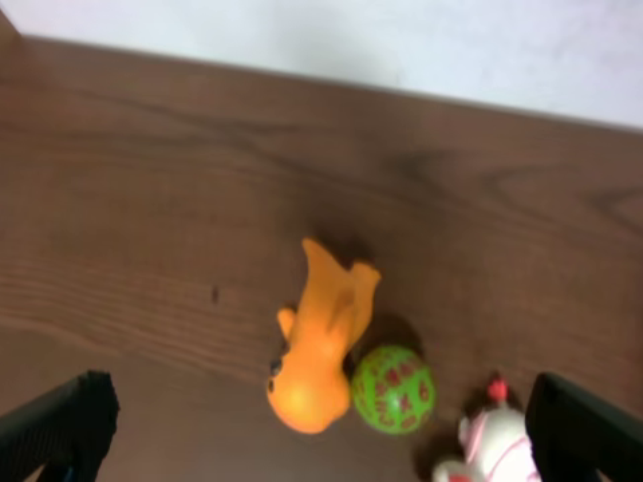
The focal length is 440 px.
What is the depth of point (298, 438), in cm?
37.2
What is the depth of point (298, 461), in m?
0.364
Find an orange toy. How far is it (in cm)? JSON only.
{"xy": [308, 386], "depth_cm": 32.9}
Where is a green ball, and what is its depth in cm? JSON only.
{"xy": [393, 380], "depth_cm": 32.5}
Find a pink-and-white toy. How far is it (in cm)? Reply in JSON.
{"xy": [493, 435], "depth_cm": 32.6}
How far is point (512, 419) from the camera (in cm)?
33.2
